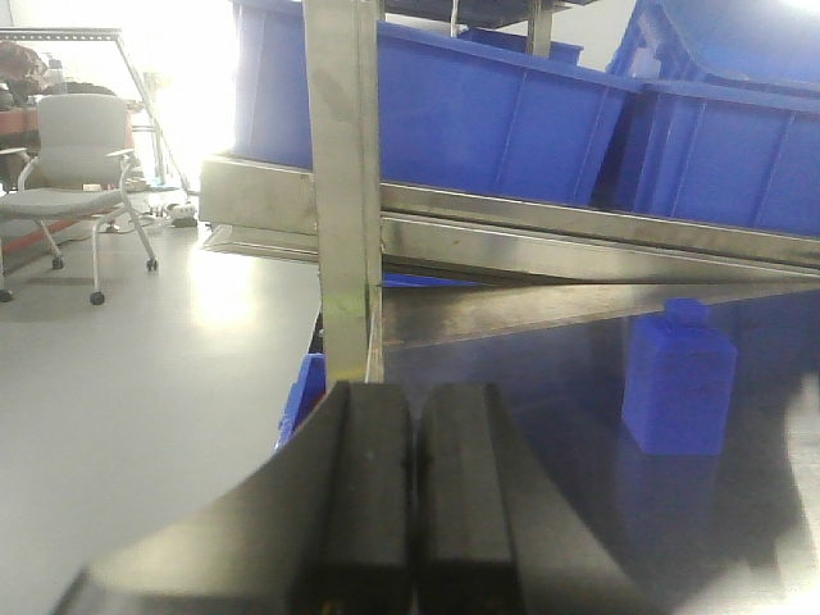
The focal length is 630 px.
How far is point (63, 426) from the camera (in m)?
1.77
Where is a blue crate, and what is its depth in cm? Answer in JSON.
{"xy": [715, 154], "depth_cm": 70.6}
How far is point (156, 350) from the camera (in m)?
2.25
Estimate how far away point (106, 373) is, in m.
2.08
